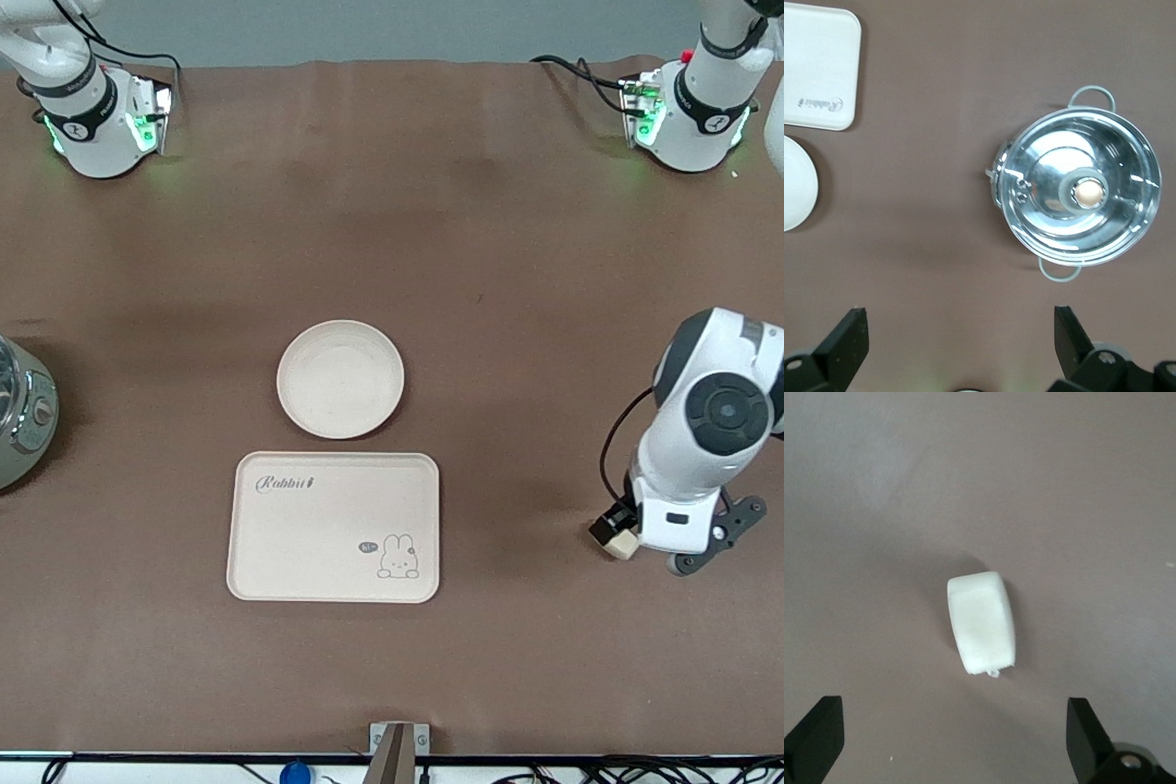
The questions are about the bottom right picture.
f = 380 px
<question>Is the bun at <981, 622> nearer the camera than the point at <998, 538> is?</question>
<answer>Yes</answer>
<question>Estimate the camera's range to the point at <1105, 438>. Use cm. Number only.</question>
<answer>25.9</answer>
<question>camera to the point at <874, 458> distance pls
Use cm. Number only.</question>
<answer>26.3</answer>
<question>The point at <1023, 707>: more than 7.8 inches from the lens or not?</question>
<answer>Yes</answer>
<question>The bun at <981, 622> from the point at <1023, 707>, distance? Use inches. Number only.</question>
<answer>3.4</answer>
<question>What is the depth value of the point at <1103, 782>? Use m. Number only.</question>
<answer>0.095</answer>
